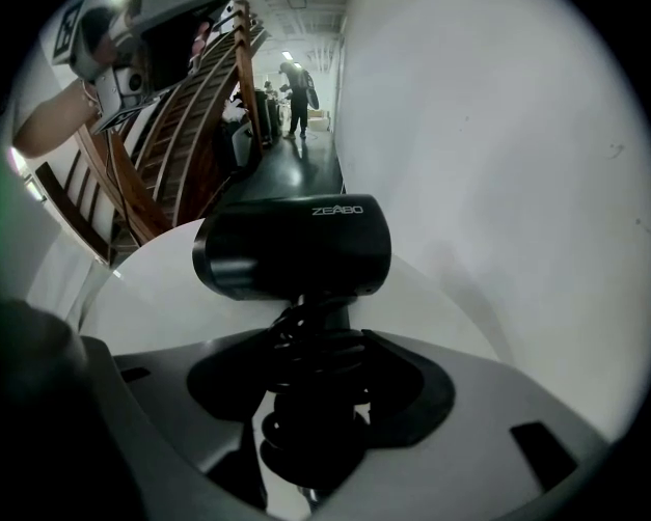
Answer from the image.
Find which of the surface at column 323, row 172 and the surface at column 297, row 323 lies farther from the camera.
The surface at column 323, row 172.

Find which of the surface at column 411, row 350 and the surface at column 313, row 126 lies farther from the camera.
The surface at column 313, row 126.

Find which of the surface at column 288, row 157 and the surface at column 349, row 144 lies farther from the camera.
The surface at column 288, row 157.

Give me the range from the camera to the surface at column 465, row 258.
Around 0.24 metres.

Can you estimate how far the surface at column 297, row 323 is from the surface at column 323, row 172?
Around 2.46 metres.

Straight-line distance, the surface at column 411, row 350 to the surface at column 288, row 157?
Around 3.22 metres.

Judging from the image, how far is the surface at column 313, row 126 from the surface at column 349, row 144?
Around 3.69 metres.

